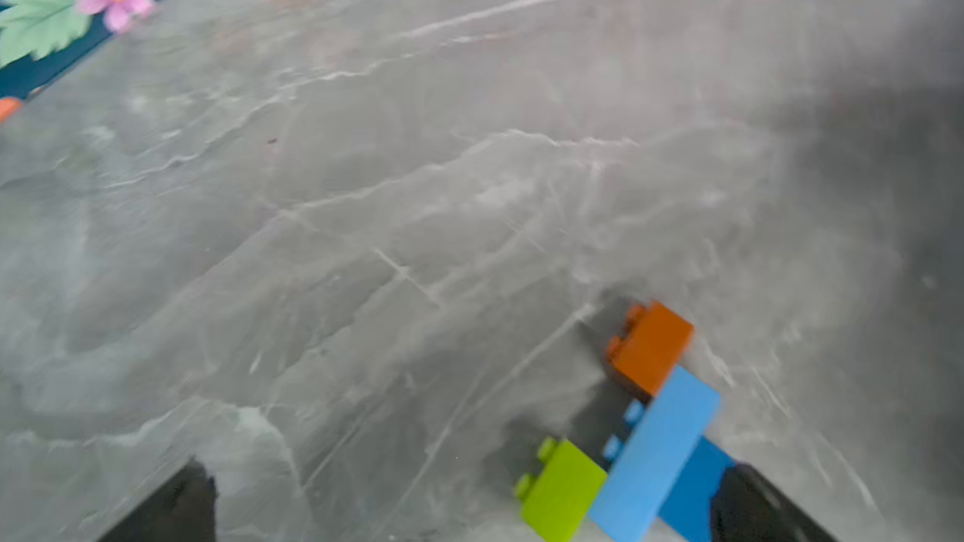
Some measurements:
The orange brick located at (644,354) — how long is it? Answer in a sentence.
=> In the real world, the longest dimension of the orange brick located at (644,354) is about 0.033 m.
